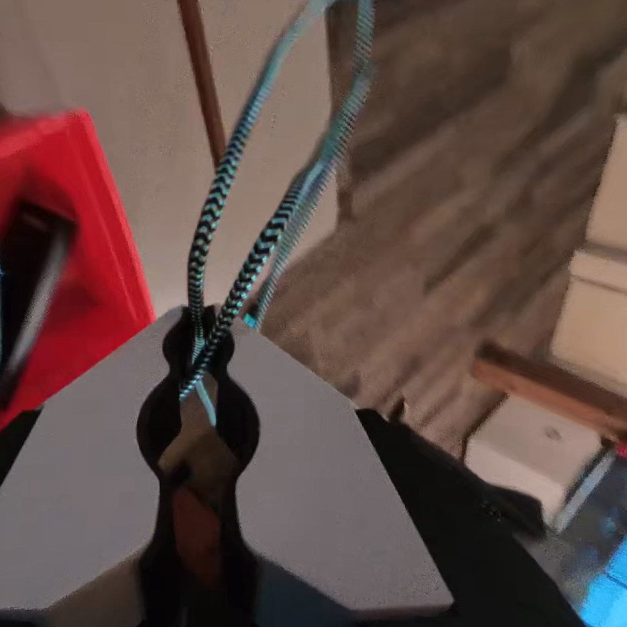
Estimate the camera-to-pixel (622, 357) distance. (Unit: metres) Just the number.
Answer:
4.74
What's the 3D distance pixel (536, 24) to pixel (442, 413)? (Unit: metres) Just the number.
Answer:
2.21
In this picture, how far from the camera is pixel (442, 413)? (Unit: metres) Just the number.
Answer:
3.75
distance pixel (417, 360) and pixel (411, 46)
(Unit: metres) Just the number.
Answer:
1.62
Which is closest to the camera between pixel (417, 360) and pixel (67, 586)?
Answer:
pixel (67, 586)
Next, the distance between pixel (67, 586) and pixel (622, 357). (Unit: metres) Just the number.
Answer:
5.24
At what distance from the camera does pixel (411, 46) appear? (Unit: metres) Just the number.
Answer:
1.94
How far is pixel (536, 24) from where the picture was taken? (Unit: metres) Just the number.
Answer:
2.53
